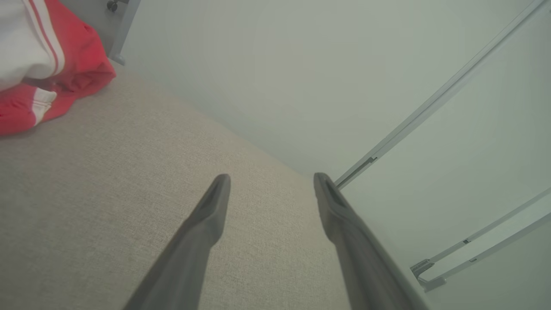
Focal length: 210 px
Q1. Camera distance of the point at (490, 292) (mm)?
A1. Approximately 1152 mm.

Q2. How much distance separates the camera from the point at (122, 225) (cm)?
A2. I'd estimate 20 cm.

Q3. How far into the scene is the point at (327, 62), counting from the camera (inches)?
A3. 28 in from the camera.

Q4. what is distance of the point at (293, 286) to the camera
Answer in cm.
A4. Its depth is about 29 cm.

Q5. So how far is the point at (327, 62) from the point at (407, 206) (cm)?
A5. About 87 cm apart.

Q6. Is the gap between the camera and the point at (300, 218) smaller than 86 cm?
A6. yes

